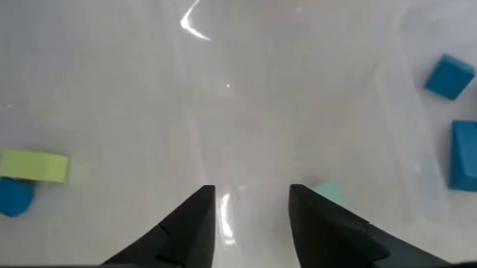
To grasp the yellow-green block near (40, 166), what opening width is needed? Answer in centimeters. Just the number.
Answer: 3.0
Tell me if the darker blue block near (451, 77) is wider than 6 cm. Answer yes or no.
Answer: No.
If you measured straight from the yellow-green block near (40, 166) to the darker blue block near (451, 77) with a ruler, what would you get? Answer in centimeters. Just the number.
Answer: 42.3
